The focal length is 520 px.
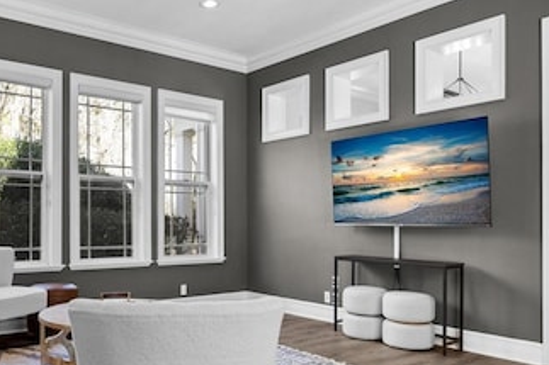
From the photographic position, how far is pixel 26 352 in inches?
147

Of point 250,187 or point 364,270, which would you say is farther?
point 250,187

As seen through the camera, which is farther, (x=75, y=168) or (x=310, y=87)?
(x=310, y=87)

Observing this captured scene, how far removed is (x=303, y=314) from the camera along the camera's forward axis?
5715mm

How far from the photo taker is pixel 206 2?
15.7ft

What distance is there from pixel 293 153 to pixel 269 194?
1.92ft

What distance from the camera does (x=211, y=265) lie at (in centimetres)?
600

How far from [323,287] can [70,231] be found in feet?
8.78

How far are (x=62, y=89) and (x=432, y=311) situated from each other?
384 centimetres

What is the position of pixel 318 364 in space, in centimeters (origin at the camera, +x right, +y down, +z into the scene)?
(30, 133, 385)

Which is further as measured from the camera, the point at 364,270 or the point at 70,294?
the point at 364,270

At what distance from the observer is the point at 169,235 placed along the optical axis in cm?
573

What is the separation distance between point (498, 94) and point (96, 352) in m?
3.97

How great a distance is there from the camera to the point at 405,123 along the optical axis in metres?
5.06

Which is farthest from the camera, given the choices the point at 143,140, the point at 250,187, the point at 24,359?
the point at 250,187

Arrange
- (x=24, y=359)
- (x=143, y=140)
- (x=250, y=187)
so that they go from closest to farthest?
(x=24, y=359) < (x=143, y=140) < (x=250, y=187)

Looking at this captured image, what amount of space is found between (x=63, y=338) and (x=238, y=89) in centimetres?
419

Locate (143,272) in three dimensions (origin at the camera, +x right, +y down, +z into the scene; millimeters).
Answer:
(-1400, 966, 5318)

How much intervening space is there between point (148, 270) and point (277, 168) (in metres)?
1.91

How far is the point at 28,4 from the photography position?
4.48 metres

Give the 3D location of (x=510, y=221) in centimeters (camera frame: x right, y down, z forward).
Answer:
(175, 32, 439)

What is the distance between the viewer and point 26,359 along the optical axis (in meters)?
3.54

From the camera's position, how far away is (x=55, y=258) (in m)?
4.60
